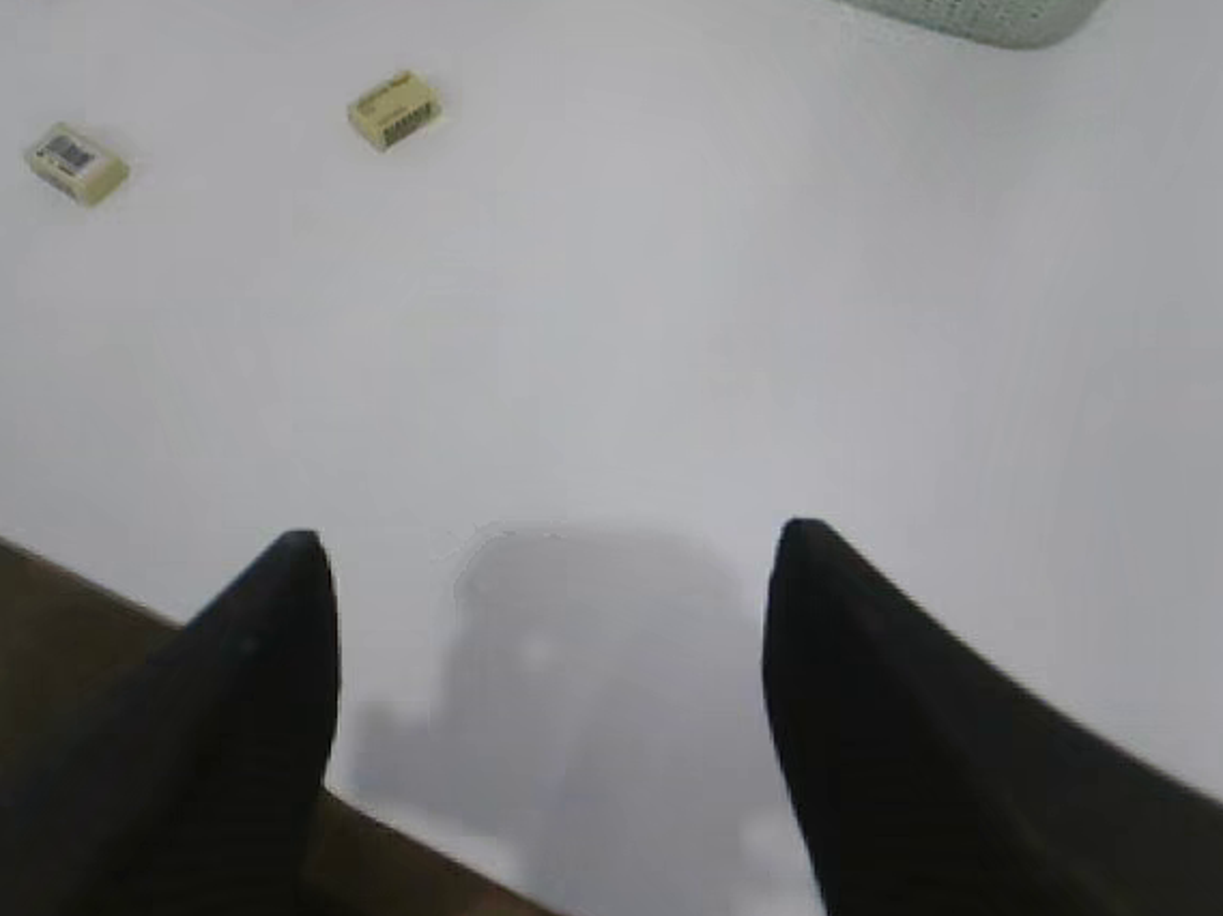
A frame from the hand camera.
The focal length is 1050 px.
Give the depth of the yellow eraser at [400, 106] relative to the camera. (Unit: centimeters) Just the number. 42.2
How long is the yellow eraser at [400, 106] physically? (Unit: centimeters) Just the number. 3.5
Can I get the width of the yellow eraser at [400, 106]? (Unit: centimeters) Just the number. 2.2
